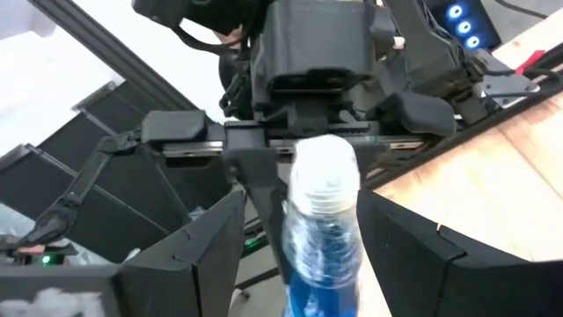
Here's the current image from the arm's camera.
Q: Along the tool's pointing axis, how far past the tip is the bottle?
A: 14 millimetres.
Q: What move in the plane perpendicular to the gripper's axis makes the tool tip face the bottle head-on?
A: Right: 8 millimetres; down: 27 millimetres.
